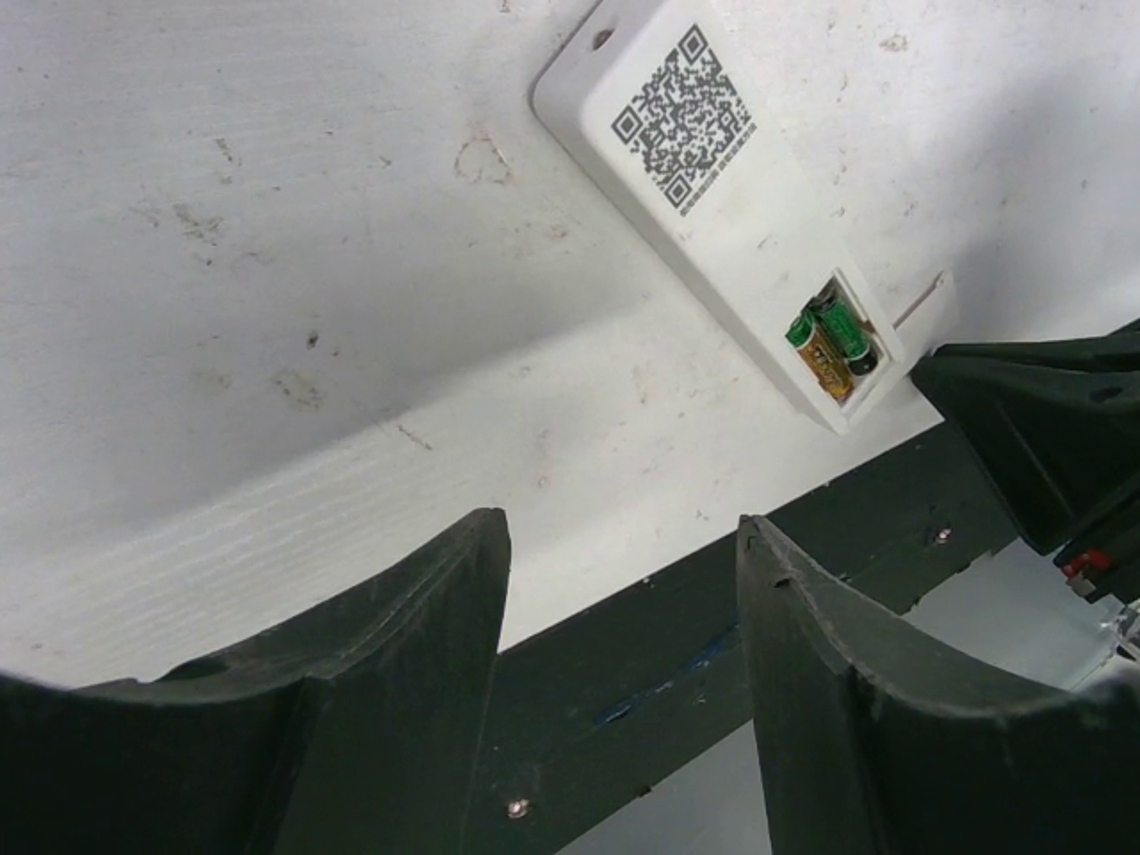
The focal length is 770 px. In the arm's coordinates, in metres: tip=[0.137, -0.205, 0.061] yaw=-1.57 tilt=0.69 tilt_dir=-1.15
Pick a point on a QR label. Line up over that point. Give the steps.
QR label: at (681, 125)
Spot straight below the gripper: (490, 399)
Error right in the picture ≈ 0.039 m
Error up in the picture ≈ 0.062 m
Picture right, in the arm's axes = (cos(yaw), sin(yaw)) = (cos(-1.57), sin(-1.57)) = (0.001, -1.000)
Picture up, in the arm's axes = (-sin(yaw), cos(yaw)) = (1.000, 0.001)
Move = error right × picture right + error up × picture up = 0.039 × (0.001, -1.000) + 0.062 × (1.000, 0.001) = (0.062, -0.039) m
Target = tip + move = (0.137, -0.205) + (0.062, -0.039) = (0.199, -0.244) m
Distance to move = √(0.062² + (-0.039)²) = 0.073 m
Lined up before moving (within 0.02 m)? 0.073 ≥ 0.02, so no
